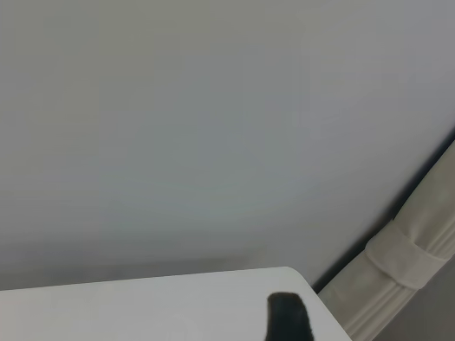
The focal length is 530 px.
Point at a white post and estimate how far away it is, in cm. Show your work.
Location: (417, 251)
Endpoints: (401, 207), (454, 253)
Size in the image = √((454 − 401)² + (253 − 207)²) = 70 px
Actual size ≈ 14.8 cm
Depth = focal length × actual size ÷ size in the image = 530 × 14.8 ÷ 70 = 112.1 cm
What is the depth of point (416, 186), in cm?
115.7
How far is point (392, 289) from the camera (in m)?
1.266
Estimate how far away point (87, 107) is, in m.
0.572
